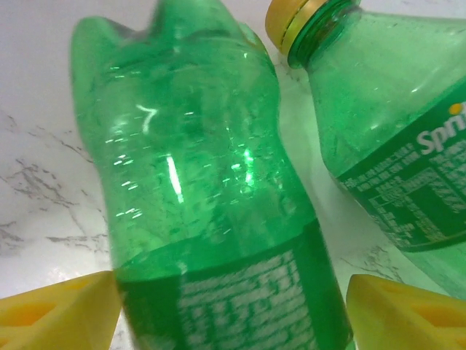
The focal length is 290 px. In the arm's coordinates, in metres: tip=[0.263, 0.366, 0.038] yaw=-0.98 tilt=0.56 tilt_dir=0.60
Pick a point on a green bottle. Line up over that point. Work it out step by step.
Green bottle: pixel (220, 262)
Spot straight below the gripper: (234, 288)
Error right in the image: about -0.004 m
Error up in the image: about 0.012 m
Image right, in the arm's axes = (cos(yaw), sin(yaw)) = (cos(-0.98), sin(-0.98)) = (0.557, -0.830)
Image up, in the arm's axes = (-sin(yaw), cos(yaw)) = (0.830, 0.557)
Move = error right * image right + error up * image up = -0.004 * (0.557, -0.830) + 0.012 * (0.830, 0.557) = (0.008, 0.010) m
Goal = tip + move = (0.263, 0.366) + (0.008, 0.010) = (0.271, 0.376) m
Length of the move = sqrt(0.008^2 + 0.010^2) = 0.013 m
Lined up before the move (within 0.02 m)? 0.013 < 0.02, so yes
